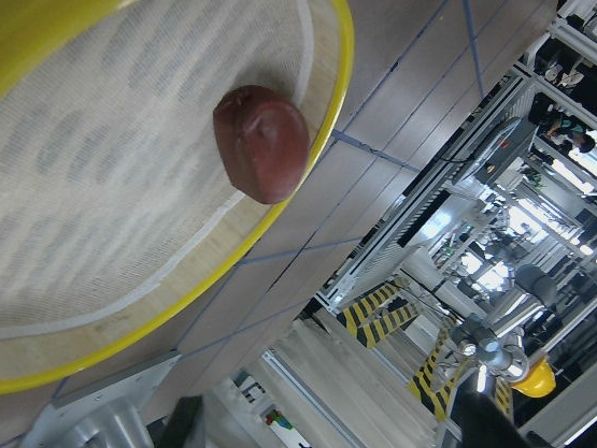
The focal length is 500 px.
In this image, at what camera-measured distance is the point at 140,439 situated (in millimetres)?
716

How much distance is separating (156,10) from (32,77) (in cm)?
4.7

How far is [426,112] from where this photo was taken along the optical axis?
927 millimetres

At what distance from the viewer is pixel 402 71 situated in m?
0.68

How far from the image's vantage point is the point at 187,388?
42.27 inches

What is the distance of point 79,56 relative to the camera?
166mm

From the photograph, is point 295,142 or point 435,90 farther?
point 435,90

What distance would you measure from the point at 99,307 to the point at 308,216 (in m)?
0.57

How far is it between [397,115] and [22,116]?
69.7 centimetres

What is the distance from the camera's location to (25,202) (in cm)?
19.5

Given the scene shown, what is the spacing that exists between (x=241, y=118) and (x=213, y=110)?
0.02 meters

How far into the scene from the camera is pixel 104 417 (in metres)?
0.69

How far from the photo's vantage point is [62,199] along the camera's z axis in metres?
0.21

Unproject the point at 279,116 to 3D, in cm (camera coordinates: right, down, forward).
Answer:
(-1.0, -5.3, 24.6)

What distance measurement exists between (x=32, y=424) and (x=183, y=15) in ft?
1.90

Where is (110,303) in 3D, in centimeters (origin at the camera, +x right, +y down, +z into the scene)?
(-10.7, 4.5, 28.1)

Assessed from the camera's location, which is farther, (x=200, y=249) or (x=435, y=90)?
(x=435, y=90)

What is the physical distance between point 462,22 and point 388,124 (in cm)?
17.6

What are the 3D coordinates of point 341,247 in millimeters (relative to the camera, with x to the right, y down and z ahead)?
(107, 59, 1242)

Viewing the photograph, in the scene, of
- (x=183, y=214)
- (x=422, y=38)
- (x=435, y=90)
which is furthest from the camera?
(x=435, y=90)

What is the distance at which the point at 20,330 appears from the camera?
9.33 inches

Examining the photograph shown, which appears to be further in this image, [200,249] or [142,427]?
[142,427]

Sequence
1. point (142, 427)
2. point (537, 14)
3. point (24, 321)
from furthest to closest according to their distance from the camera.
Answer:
1. point (537, 14)
2. point (142, 427)
3. point (24, 321)
